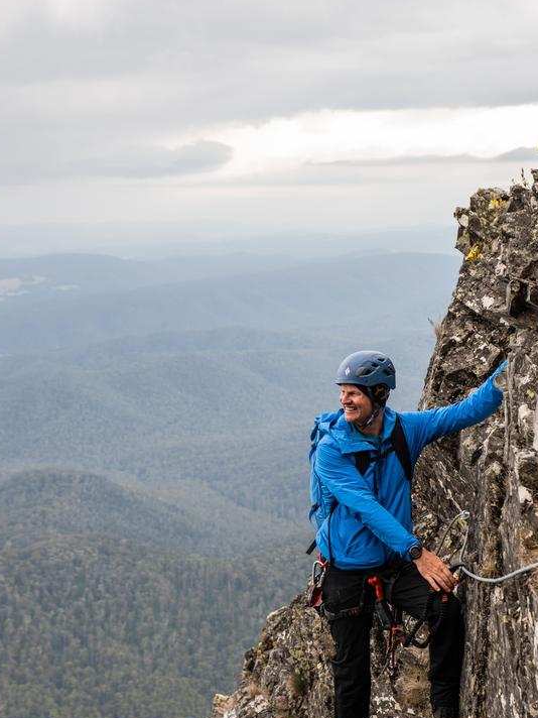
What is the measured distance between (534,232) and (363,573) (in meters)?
4.42

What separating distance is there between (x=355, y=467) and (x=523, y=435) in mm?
1958

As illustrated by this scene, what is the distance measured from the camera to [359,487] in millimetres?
8426

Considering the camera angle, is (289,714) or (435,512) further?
(289,714)

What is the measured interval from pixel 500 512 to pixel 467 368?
3.58m

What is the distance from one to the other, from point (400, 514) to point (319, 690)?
4.96 m

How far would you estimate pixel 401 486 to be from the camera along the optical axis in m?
8.94

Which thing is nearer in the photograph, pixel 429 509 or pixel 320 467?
pixel 320 467

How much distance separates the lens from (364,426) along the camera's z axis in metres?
8.75

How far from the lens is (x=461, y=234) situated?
562 inches

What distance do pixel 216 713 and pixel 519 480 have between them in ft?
42.9

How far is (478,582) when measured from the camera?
8135mm

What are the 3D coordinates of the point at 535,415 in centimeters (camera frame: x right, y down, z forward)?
(253, 54, 735)

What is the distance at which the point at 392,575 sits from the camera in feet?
29.6

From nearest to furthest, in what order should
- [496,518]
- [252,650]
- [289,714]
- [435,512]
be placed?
[496,518] < [435,512] < [289,714] < [252,650]

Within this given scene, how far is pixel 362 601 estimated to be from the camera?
9.03 metres

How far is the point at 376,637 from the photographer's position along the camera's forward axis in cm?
1086

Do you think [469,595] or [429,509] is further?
[429,509]

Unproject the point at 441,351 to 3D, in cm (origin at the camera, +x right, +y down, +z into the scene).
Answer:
(257, -11, 1154)

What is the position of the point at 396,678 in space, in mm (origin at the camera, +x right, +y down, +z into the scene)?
(1652, 4128, 10039)

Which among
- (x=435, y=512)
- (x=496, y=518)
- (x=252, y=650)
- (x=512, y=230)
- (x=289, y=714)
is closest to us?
(x=496, y=518)

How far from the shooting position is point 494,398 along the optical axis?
866 cm

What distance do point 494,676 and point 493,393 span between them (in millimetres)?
2970
